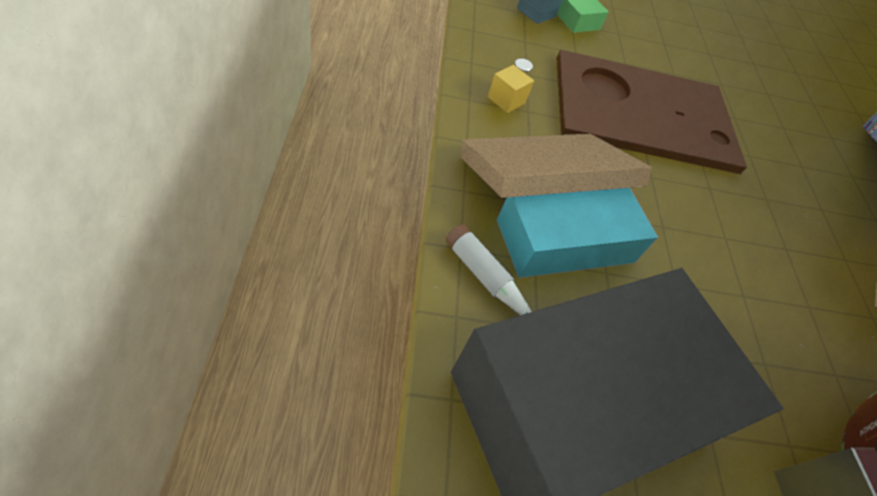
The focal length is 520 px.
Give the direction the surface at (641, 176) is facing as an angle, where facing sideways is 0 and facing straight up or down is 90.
Around 27 degrees.

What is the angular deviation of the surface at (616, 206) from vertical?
Around 90 degrees.

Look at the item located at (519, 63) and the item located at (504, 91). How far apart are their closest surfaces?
Around 3.7 cm.

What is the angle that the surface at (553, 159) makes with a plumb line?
Around 63 degrees.

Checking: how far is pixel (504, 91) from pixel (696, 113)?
Around 20.7 cm.

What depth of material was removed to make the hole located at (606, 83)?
Around 0.8 cm.

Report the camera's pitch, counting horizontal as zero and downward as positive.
Around 54 degrees.

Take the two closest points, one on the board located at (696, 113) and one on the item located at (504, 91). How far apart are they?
Around 3.5 cm.

